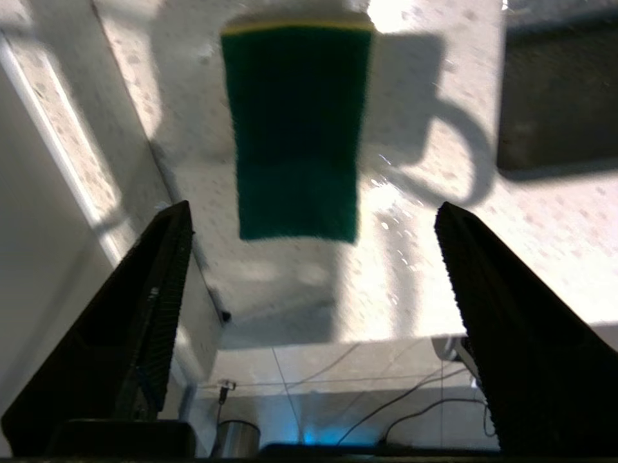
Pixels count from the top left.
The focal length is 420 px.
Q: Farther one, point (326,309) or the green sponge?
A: Looking at point (326,309) and the green sponge, the one further back is point (326,309).
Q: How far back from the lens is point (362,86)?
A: Point (362,86) appears at a camera distance of 7 inches.
